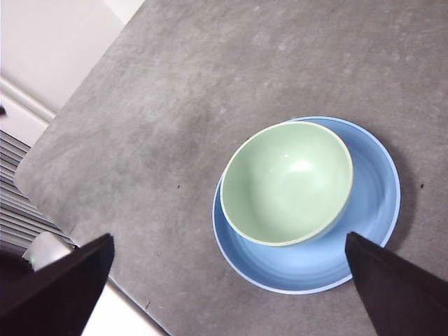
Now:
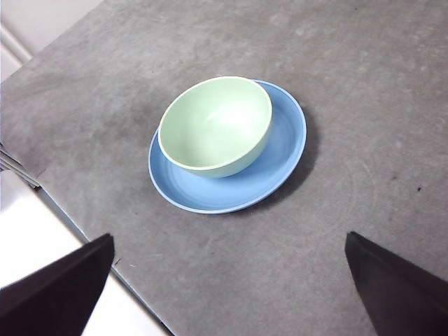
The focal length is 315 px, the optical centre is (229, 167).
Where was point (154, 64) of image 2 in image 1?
[155, 107]
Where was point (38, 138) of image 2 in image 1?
[66, 197]
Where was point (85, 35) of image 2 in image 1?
[92, 91]
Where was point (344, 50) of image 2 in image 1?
[327, 55]
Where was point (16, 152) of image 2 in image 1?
[49, 214]
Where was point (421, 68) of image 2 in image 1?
[407, 58]
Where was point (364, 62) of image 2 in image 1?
[348, 64]
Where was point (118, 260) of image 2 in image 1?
[148, 304]
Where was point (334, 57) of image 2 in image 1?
[319, 65]
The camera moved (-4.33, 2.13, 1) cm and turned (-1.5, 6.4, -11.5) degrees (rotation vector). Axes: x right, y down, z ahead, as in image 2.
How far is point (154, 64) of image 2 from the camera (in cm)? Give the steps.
Same point in image 1: (155, 107)
Lens distortion: small
Corrected for the turn = (155, 107) rotated by (1.5, -6.4, 11.5) degrees = (131, 79)
Shift in x = 131 - 154 = -23 px
Pixels from centre = 131 - 229 = -98 px
Depth = (focal length * move right - pixels from centre * move ahead) / shift = (315 * (-4.33) - (-98) * 1) / (-23) = (-1363.95 - (-98)) / (-23) = -1265.95 / (-23) = 55.0 cm
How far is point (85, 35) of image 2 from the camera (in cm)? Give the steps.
Same point in image 1: (92, 91)
Lens distortion: small
Corrected for the turn = (92, 91) rotated by (1.5, -6.4, 11.5) degrees = (67, 47)
Shift in x = 67 - 85 = -18 px
Pixels from centre = 67 - 229 = -162 px
Depth = (focal length * move right - pixels from centre * move ahead) / shift = (315 * (-4.33) - (-162) * 1) / (-18) = (-1363.95 - (-162)) / (-18) = -1201.95 / (-18) = 66.8 cm
